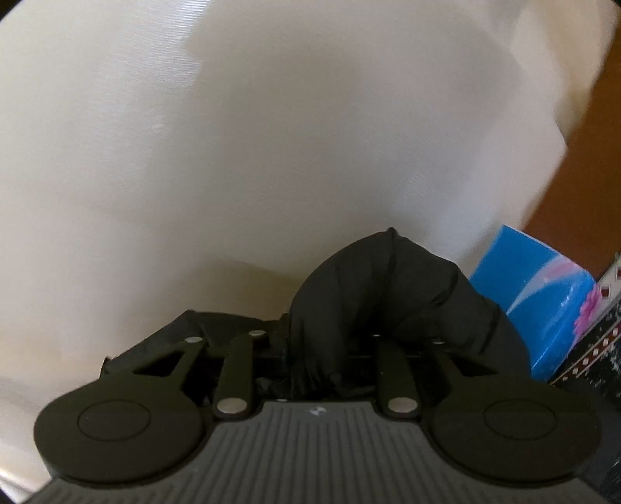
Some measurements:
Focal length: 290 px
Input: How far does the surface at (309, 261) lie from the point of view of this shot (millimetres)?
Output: I'd say 166 millimetres.
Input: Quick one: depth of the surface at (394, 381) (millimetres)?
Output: 64 millimetres.
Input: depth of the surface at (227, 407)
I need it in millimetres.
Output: 56 millimetres.
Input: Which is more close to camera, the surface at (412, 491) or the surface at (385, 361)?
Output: Closer: the surface at (412, 491)
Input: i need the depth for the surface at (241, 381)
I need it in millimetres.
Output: Depth: 65 millimetres.
